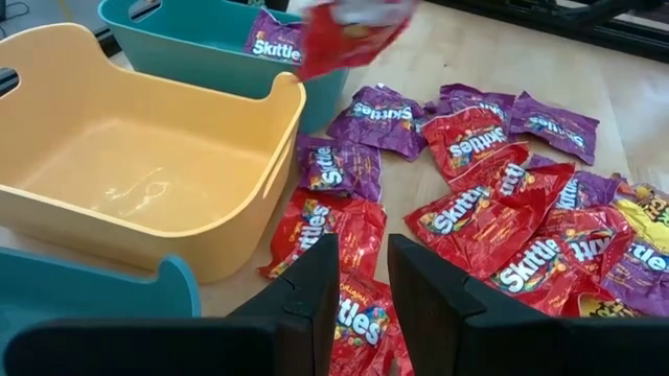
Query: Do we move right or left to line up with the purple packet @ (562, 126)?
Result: right
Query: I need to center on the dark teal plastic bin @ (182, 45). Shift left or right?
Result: left
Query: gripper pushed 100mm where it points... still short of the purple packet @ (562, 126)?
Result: yes
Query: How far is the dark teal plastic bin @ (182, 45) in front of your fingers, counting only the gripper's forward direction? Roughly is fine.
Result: 7in
